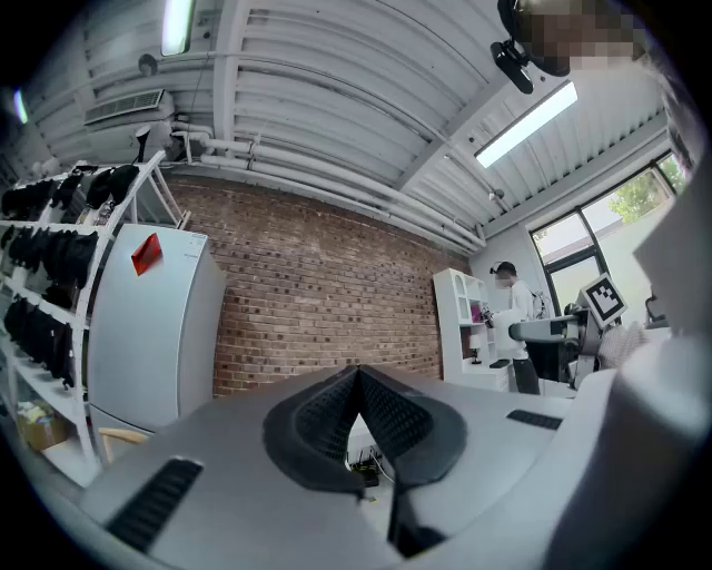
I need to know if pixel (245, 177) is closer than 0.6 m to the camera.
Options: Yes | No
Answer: No
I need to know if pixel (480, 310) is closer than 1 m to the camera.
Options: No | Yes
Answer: No
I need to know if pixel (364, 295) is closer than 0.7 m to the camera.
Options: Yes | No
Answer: No
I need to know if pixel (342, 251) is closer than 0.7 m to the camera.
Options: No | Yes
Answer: No
